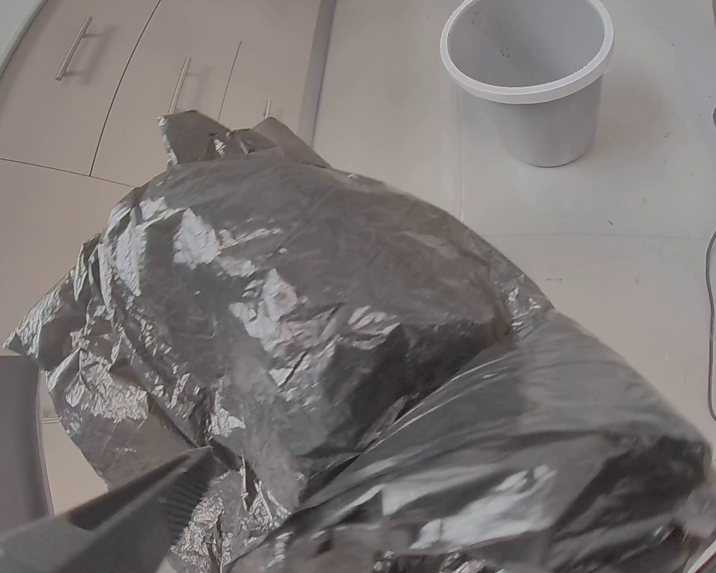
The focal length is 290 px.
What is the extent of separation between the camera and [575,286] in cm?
42.6

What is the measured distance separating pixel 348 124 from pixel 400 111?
163 millimetres

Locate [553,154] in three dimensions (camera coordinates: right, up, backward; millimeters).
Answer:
(323, 220, -419)

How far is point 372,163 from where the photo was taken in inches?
27.81

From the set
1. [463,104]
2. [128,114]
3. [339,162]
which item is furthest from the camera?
[339,162]

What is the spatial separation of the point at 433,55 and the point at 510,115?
457 millimetres

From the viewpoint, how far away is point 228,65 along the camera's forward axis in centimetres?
57.9

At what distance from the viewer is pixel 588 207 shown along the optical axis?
0.42 meters

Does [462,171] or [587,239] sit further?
[462,171]

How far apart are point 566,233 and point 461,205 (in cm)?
20.2

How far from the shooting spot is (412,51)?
0.67 metres

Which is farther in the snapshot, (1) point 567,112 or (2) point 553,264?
(2) point 553,264

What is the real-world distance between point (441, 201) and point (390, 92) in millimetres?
363

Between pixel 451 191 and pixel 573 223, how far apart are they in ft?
0.78

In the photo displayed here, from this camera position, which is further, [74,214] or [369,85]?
[369,85]

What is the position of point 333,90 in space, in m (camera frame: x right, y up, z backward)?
(-0.065, 0.615, -0.828)

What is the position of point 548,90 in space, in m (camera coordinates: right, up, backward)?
(0.215, 0.221, -0.267)

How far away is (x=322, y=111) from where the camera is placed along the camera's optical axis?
0.84 m

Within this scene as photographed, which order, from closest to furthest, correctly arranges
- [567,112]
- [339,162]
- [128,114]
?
[567,112] → [128,114] → [339,162]

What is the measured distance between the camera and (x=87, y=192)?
36.8cm

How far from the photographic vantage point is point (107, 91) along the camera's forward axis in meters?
0.37

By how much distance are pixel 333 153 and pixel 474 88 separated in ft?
1.77

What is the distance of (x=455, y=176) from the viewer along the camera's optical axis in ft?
1.89
